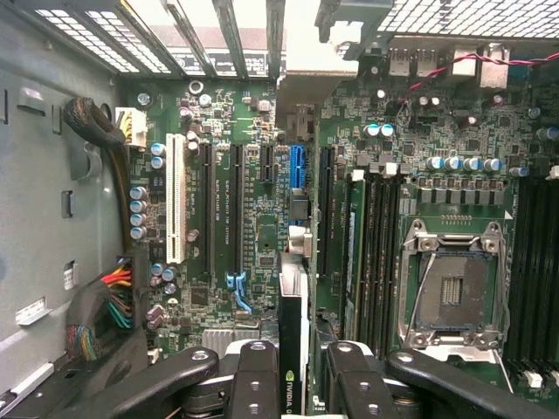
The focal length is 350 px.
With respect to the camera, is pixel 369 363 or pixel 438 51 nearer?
pixel 369 363

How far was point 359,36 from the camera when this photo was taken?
0.154 metres

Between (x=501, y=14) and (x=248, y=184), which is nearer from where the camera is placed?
(x=501, y=14)

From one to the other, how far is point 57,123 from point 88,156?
2.7 cm

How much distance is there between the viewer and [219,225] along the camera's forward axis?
0.242 metres

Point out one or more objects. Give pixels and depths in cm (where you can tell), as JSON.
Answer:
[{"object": "motherboard", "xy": [223, 263], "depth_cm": 24.4}, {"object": "gpu", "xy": [293, 305]}]

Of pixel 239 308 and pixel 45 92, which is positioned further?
pixel 239 308

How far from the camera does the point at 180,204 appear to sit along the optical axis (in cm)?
22.9

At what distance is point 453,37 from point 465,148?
0.077 meters

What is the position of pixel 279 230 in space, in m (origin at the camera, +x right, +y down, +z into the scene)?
(0.000, 0.012, 0.244)

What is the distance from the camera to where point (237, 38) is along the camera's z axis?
0.546 ft

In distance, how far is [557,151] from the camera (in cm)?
24.1

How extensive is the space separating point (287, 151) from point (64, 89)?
134 mm

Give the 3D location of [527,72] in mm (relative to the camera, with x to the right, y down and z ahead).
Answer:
(169, -96, 230)

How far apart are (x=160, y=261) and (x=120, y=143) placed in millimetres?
87

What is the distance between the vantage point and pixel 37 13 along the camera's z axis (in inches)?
5.50

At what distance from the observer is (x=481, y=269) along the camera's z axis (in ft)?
0.810

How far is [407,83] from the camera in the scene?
231 mm
